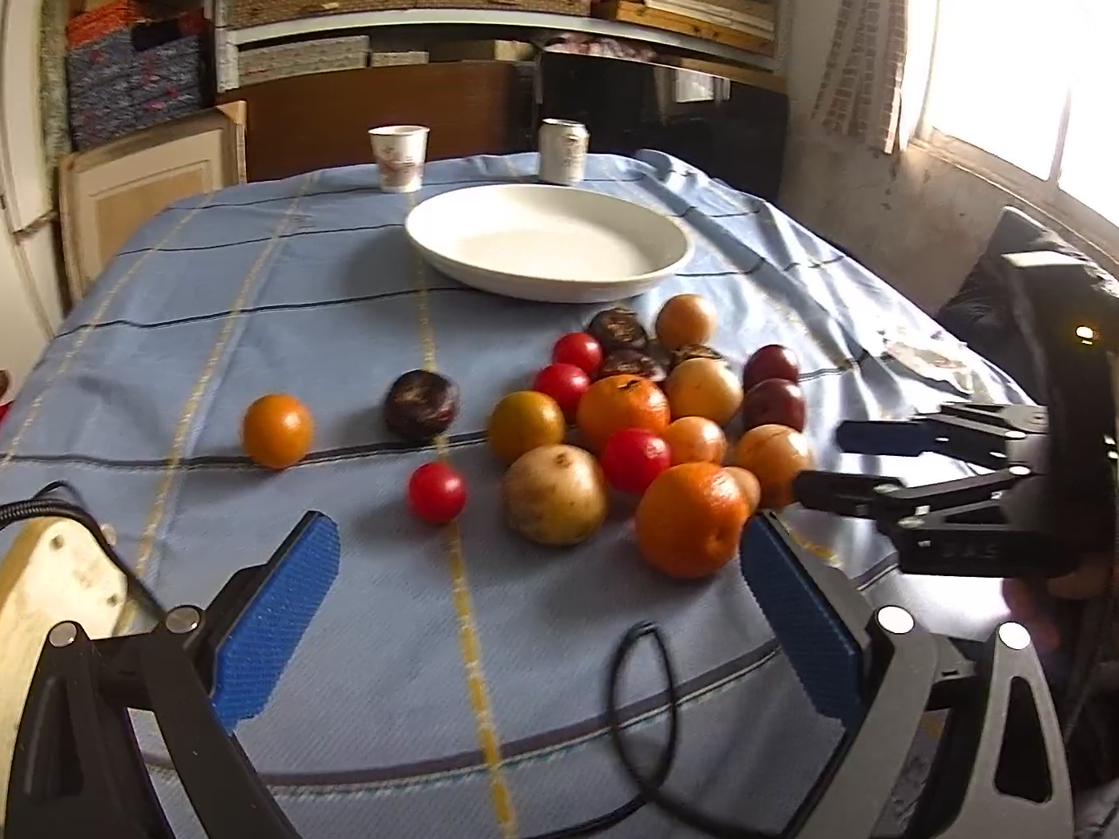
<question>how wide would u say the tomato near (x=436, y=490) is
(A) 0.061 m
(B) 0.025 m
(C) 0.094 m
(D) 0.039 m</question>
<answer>(B)</answer>
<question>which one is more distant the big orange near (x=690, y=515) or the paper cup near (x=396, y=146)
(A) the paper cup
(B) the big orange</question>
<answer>(A)</answer>
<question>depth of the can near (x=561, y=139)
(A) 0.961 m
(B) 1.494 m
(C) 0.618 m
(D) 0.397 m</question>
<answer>(C)</answer>
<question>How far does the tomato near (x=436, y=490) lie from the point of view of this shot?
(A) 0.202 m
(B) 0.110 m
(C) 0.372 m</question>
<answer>(A)</answer>
